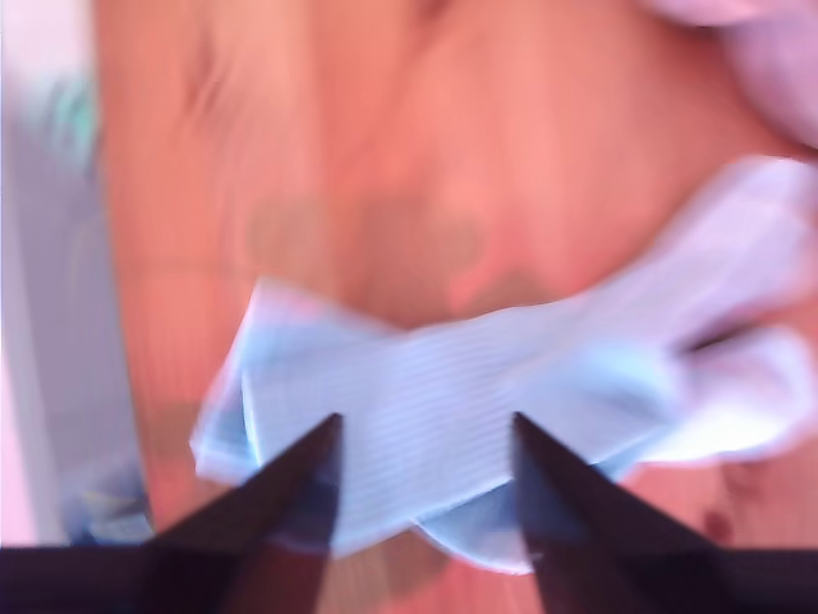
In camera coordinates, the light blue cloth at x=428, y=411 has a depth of 212 mm.
